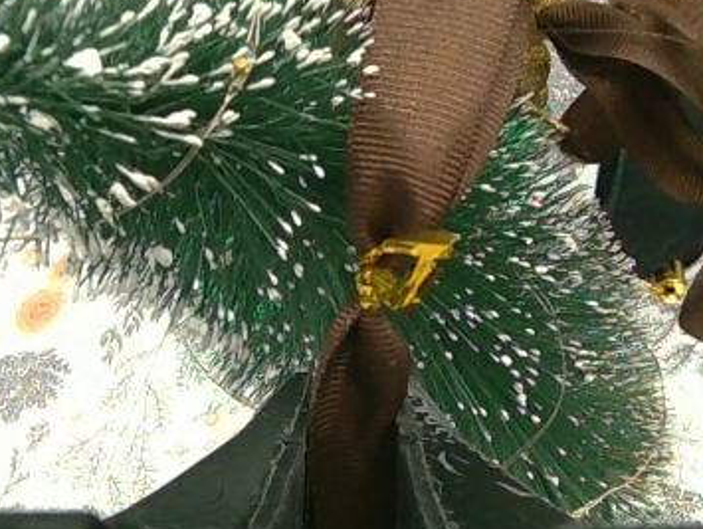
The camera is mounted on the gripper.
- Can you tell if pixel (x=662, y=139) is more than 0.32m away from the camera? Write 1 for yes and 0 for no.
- 0
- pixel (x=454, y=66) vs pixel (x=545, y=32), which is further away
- That's pixel (x=545, y=32).
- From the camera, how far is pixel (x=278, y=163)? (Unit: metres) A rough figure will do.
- 0.11m.
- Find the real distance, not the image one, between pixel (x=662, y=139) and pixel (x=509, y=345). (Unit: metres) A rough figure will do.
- About 0.05m apart.
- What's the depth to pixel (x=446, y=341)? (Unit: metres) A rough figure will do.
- Close to 0.15m.
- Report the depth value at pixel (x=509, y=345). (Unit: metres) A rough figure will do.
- Its depth is about 0.16m.
